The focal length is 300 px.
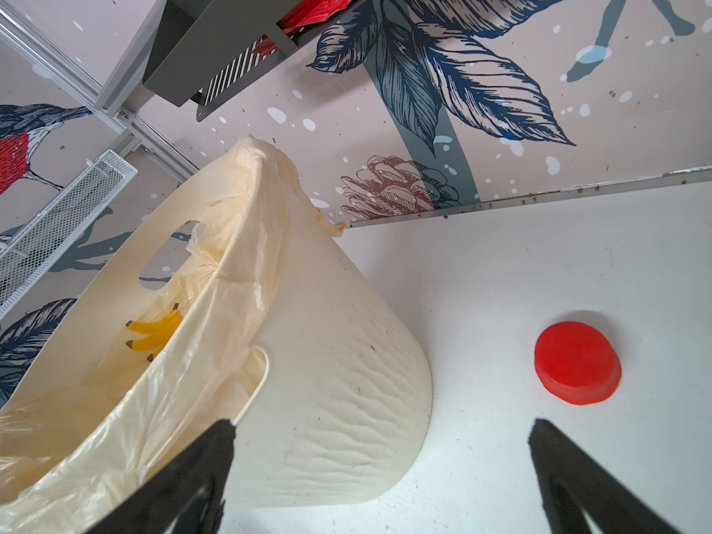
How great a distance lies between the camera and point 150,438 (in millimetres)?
145

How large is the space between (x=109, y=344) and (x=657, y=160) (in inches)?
25.47

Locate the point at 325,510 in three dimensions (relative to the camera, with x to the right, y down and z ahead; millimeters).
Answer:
(-34, 272, 367)

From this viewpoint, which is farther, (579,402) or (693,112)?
(693,112)

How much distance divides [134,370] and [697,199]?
618 mm

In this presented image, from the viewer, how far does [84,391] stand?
0.273 meters

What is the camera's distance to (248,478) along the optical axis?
0.199 metres

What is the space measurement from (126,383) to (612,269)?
51.1cm

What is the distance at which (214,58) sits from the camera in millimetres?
280

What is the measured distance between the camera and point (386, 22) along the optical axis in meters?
0.356

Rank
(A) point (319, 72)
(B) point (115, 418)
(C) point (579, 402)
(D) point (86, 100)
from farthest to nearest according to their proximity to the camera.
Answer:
1. (D) point (86, 100)
2. (A) point (319, 72)
3. (C) point (579, 402)
4. (B) point (115, 418)

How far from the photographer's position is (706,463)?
208 millimetres

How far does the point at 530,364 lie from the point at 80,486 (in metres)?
0.354

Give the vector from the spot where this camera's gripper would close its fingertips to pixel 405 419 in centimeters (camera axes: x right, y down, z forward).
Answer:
(4.3, 9.3, 20.5)

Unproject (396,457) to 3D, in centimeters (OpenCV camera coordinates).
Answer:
(4.2, 17.9, 30.3)

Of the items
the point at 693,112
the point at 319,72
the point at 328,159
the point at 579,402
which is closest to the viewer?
the point at 579,402

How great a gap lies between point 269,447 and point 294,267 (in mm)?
107

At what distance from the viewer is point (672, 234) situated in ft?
0.960

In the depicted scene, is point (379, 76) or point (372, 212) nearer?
point (379, 76)

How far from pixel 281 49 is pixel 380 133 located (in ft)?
0.834

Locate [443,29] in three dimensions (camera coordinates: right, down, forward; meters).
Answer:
(0.103, -0.256, 0.336)

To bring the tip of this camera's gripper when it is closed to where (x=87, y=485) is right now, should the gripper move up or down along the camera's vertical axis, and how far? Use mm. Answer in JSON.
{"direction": "down", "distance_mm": 40}

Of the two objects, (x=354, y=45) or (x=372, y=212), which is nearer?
(x=354, y=45)

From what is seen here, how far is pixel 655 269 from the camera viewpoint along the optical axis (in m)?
0.287

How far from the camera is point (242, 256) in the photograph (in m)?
0.159

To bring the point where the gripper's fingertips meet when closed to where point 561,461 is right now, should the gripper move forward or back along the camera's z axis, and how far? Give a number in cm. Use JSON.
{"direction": "back", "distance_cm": 2.4}

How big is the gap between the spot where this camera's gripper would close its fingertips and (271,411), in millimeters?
110
